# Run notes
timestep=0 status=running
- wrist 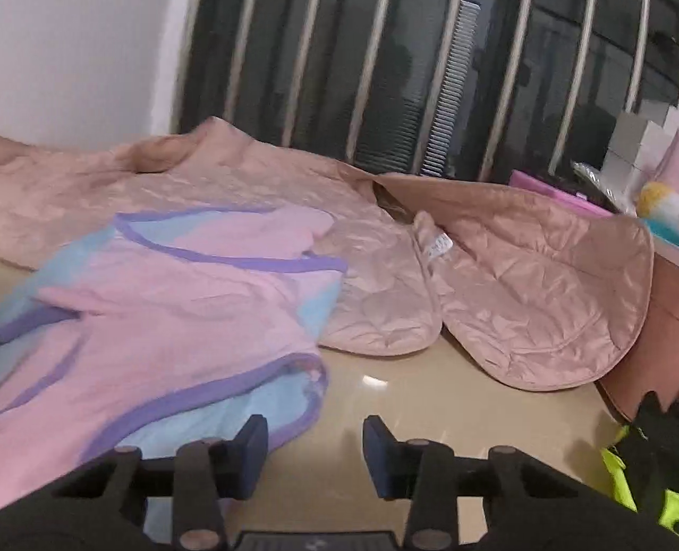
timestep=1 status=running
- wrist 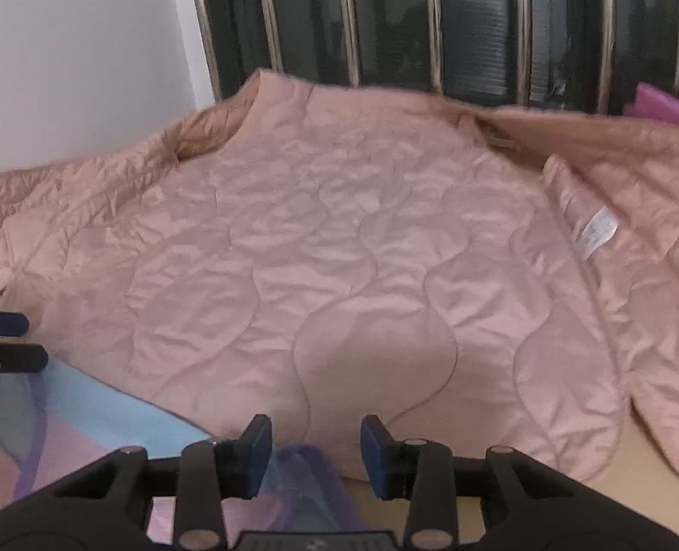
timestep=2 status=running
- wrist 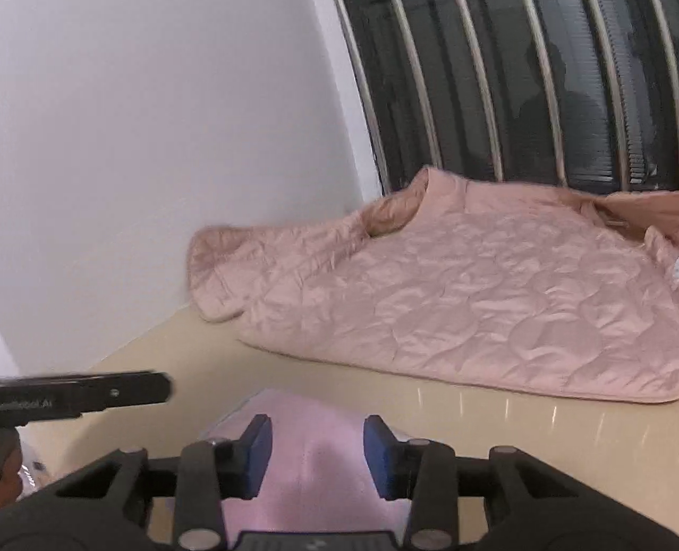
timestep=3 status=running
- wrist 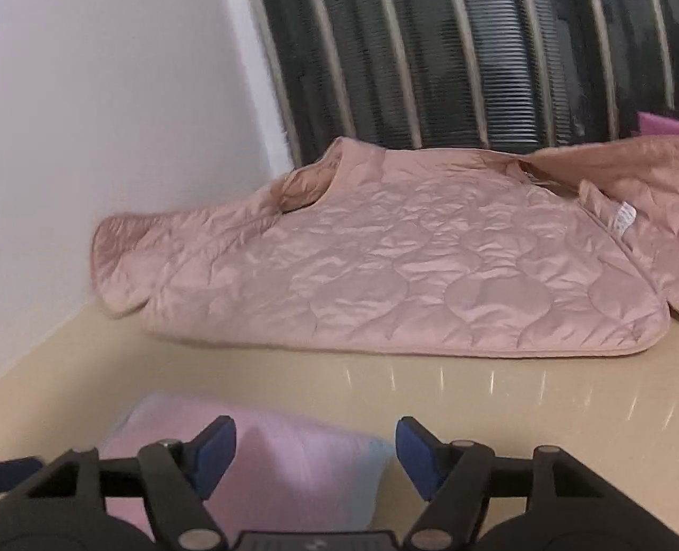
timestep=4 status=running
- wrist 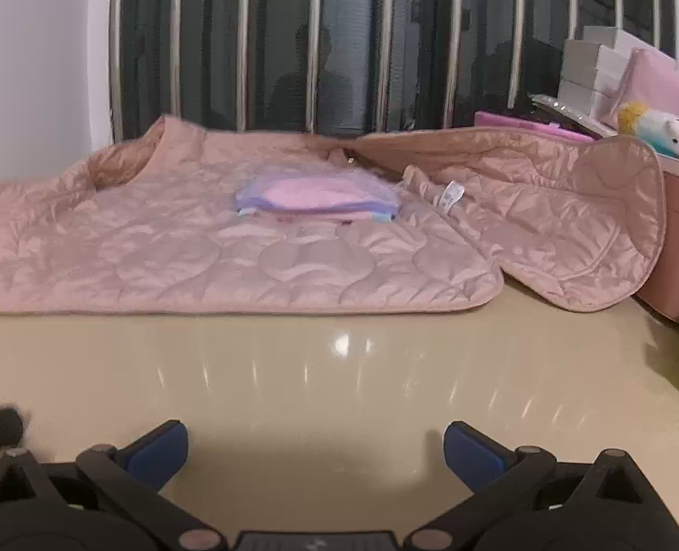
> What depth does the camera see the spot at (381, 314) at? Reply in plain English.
Close to 9.9 inches.
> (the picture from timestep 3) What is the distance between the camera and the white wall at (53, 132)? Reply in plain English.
The white wall at (53, 132) sits about 17.9 inches away.
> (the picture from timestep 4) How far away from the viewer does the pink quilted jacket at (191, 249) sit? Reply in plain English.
Maybe 12.4 inches.
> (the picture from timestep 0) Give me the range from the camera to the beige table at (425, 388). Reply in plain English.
Its depth is about 10.1 inches.
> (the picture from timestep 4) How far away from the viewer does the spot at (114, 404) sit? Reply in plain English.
That's 6.4 inches.
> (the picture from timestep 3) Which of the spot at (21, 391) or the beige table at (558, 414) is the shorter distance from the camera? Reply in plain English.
That's the beige table at (558, 414).
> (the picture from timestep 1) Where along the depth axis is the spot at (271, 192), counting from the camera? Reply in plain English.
Estimated at 15.2 inches.
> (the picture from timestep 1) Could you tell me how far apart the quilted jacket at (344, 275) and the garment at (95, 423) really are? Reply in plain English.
Just about 7.3 inches.
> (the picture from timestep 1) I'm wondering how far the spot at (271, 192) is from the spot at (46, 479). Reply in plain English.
Looks like 12.5 inches.
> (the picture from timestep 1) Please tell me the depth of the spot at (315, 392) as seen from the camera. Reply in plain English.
Approximately 7.6 inches.
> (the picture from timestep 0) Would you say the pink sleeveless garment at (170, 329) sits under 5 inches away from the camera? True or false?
false
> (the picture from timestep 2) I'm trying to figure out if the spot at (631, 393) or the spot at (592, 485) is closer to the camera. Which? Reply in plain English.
The spot at (592, 485) is the nearer one.
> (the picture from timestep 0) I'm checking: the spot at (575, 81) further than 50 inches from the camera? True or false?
false
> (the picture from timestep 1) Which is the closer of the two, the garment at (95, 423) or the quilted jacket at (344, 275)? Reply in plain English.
I'd say the garment.
